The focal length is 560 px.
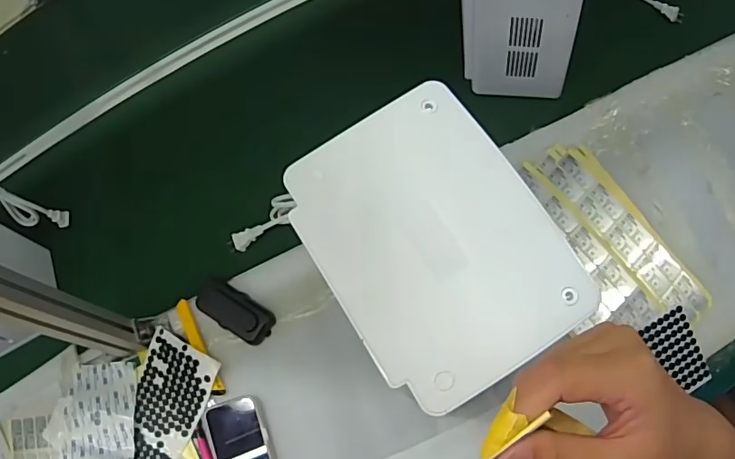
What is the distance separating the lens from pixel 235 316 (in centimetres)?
70.2

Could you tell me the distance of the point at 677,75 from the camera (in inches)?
29.18

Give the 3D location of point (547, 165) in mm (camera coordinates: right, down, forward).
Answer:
(244, -87, 727)

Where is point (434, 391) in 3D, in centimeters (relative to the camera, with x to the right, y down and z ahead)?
(4.2, 9.5, 32.3)

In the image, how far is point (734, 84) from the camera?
28.75 inches

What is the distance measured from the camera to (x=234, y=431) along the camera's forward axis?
0.662 metres

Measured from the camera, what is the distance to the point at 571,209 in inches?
27.65

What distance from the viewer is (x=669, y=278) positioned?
2.174ft

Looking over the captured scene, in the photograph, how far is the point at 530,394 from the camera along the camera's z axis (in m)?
0.203

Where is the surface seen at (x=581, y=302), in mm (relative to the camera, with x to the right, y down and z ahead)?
(136, 43, 332)

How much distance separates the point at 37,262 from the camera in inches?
30.27

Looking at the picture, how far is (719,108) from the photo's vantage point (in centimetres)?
72.0

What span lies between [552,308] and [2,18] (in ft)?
4.425
